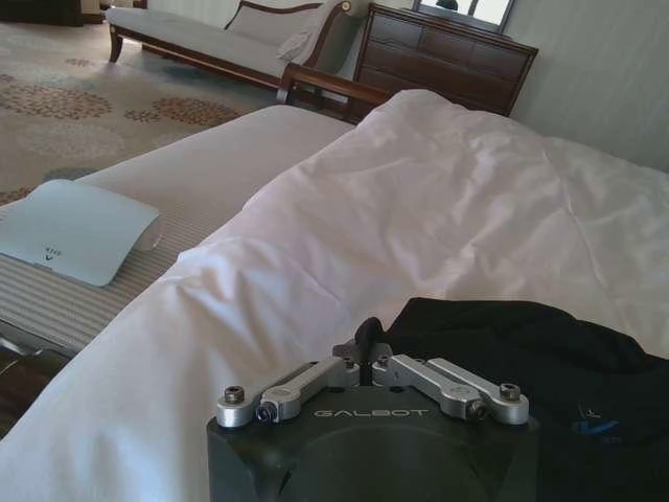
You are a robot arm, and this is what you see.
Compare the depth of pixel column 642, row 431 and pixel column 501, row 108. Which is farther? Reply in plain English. Pixel column 501, row 108 is the farther one.
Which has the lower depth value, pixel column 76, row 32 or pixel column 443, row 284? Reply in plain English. It's pixel column 443, row 284.
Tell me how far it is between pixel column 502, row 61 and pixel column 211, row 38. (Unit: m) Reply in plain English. Estimated: 2.01 m.
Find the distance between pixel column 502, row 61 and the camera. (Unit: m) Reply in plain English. The depth is 2.65 m.
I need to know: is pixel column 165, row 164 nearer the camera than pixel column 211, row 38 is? yep
